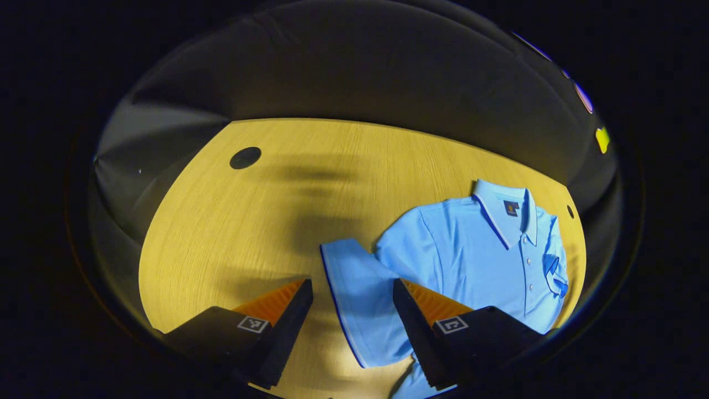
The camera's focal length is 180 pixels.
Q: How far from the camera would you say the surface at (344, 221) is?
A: The camera is 7.4 inches from the surface at (344, 221).
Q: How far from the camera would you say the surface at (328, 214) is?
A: The camera is 7.5 inches from the surface at (328, 214).
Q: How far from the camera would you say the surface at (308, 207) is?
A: The camera is 7.7 inches from the surface at (308, 207).
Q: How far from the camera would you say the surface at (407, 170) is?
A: The camera is 9.4 inches from the surface at (407, 170).
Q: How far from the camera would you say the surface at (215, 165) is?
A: The camera is 9.0 inches from the surface at (215, 165).
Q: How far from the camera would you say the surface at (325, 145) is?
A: The camera is 10.2 inches from the surface at (325, 145).
